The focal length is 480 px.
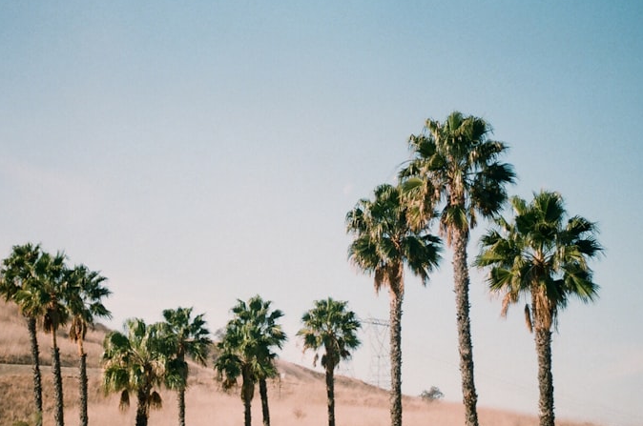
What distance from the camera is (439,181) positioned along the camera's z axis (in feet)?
75.1

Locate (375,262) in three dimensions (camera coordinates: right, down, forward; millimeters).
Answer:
(2734, 2634, 26104)

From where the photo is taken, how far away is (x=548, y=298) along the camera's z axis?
65.7 ft

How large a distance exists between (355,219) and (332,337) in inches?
358

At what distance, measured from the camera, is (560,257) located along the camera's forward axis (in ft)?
67.7

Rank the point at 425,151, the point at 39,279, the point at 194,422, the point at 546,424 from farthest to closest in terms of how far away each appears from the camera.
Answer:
the point at 194,422, the point at 39,279, the point at 425,151, the point at 546,424

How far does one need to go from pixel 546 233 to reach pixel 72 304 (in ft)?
84.7

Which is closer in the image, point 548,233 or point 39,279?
point 548,233

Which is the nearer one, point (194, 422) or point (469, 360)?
point (469, 360)

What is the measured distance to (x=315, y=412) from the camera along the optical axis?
2827 inches

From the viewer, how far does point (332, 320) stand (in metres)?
32.5

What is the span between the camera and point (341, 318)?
32.6m

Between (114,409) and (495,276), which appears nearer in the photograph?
(495,276)

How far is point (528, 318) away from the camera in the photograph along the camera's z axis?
69.1 feet

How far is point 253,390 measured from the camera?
31024mm

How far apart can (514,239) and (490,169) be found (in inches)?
132

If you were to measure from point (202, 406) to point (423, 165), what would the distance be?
6247cm

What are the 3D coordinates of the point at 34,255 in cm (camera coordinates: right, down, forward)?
(-1816, 275, 2861)

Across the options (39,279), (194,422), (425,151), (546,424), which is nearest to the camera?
(546,424)

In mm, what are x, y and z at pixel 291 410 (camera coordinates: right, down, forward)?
(-4745, 29806, 72911)

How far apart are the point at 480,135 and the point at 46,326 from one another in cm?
2650

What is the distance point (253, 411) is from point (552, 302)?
221ft

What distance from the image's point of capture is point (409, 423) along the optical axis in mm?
69209
